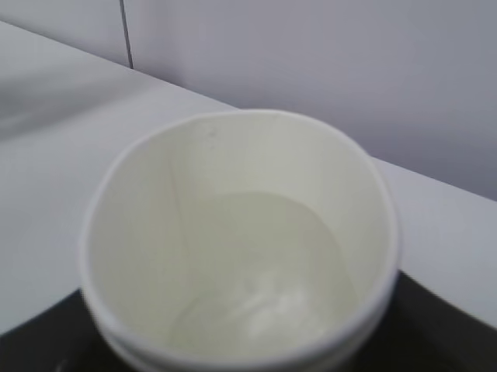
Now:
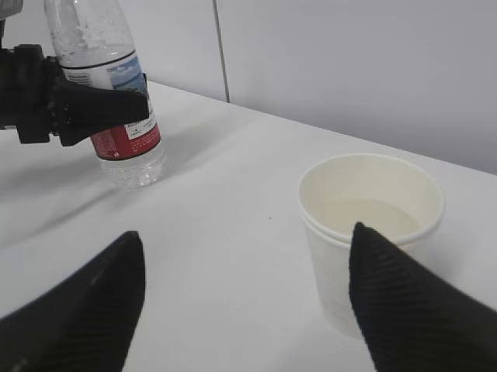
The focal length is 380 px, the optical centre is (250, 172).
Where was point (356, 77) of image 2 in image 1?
[286, 41]
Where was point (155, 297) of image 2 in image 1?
out of view
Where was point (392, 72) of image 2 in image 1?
[332, 37]
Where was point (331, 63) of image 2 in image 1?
[255, 21]
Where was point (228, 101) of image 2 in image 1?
[131, 65]
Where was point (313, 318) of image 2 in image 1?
out of view
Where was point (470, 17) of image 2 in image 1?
out of view
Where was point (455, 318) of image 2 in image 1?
on the gripper
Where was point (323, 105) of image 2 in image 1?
[245, 78]
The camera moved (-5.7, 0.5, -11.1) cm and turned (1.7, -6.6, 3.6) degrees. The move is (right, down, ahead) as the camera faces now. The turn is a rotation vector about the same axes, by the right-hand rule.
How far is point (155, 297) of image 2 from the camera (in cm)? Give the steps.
Same point in image 1: out of view, so can't triangulate
Estimated depth ≈ 26.7 cm
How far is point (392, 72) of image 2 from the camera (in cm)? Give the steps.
Same point in image 1: (332, 37)
Lens distortion: small
Corrected for the turn = (332, 37) rotated by (-1.7, 6.6, -3.6) degrees = (369, 39)
Parallax in y = 39 - 72 = -33 px
Pixels from centre = 39 - 172 = -133 px
Depth = (focal length × move down - pixels from centre × move ahead) / parallax = (380 × 0.5 - (-133) × (-11.1)) / (-33) = (190 - 1476.3) / (-33) = -1286.3 / (-33) = 39.0 cm
